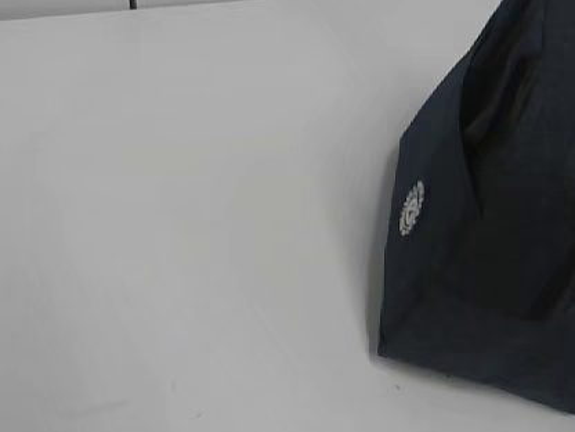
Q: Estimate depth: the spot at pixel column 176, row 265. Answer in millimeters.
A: Looks like 448mm.
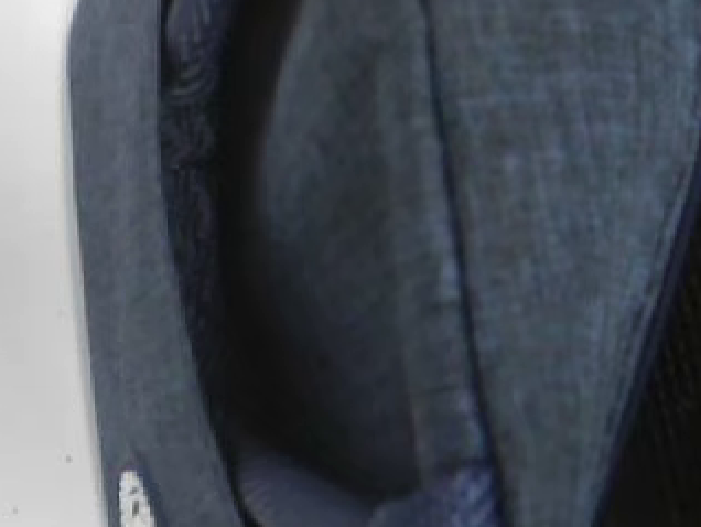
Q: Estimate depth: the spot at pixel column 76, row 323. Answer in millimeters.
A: Looks like 324mm.
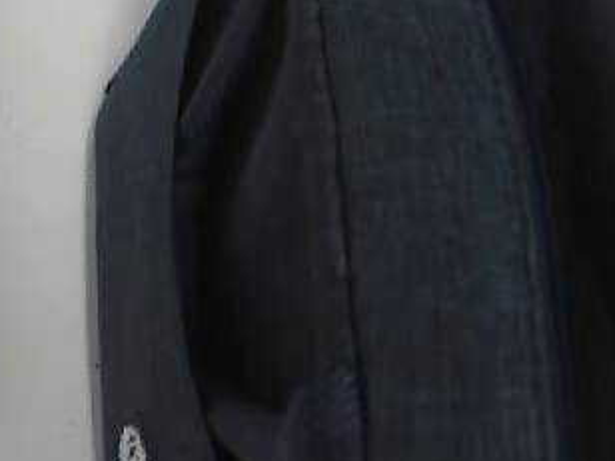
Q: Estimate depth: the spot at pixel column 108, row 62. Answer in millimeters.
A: Looks like 409mm.
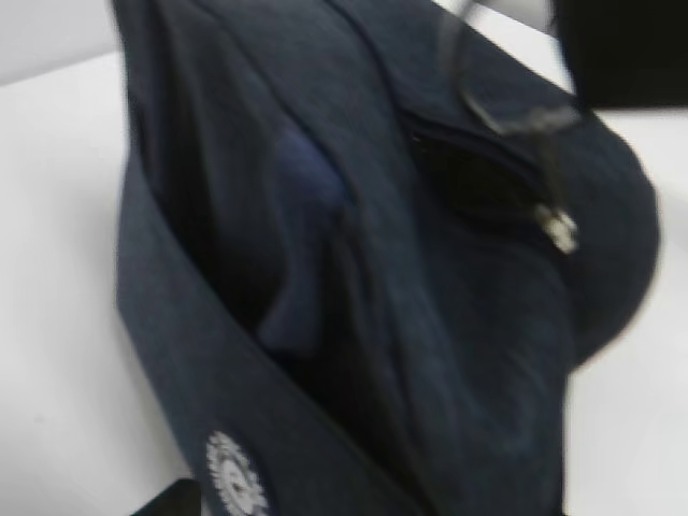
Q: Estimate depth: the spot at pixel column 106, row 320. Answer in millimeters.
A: Looks like 301mm.
